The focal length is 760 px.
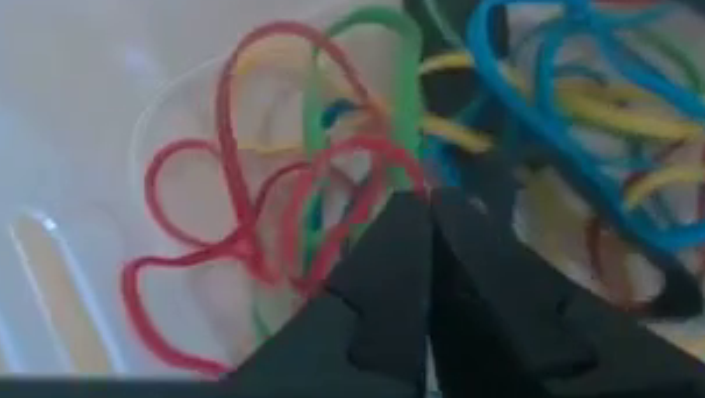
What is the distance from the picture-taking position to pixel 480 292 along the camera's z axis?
0.078m

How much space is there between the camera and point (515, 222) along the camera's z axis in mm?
167

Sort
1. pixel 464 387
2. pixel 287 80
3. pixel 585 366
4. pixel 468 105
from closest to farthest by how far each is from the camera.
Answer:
1. pixel 585 366
2. pixel 464 387
3. pixel 468 105
4. pixel 287 80

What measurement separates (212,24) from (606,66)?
99 mm

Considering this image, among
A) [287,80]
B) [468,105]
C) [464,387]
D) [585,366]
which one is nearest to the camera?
[585,366]

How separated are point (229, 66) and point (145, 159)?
0.031m

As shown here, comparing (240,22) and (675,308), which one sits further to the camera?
(240,22)

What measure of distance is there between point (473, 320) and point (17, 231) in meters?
0.142

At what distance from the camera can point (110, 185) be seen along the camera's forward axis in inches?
7.45

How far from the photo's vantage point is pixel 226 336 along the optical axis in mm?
183

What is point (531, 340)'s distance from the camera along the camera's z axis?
0.068 meters

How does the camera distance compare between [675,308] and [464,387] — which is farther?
[675,308]

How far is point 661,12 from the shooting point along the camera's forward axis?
0.177 m

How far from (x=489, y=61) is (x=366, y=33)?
0.112ft

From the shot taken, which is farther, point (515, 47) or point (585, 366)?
point (515, 47)

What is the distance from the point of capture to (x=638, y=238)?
0.541 ft

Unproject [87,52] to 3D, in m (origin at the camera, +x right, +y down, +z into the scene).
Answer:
(-0.069, -0.038, 0.194)

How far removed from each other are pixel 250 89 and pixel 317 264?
4.8 centimetres

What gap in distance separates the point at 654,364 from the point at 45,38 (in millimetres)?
177

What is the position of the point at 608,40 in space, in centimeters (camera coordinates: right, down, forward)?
(5.8, -3.6, 16.9)

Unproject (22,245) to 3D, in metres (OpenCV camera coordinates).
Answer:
(-0.081, 0.011, 0.185)

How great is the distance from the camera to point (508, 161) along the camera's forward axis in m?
0.165

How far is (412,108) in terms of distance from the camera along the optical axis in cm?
16.8
